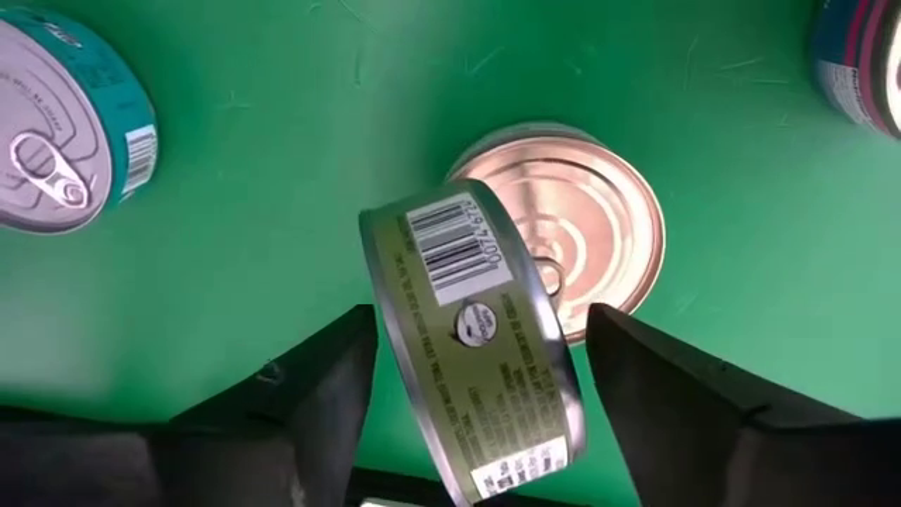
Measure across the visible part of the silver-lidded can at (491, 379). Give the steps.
Real span ≈ 7.1 cm
Edge pixels: (425, 194), (527, 481)
Span in the image = sqrt((527 - 425)^2 + (481 - 194)^2) = 305 px
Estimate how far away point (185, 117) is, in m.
0.198
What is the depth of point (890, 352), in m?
0.225
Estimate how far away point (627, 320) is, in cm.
9.4
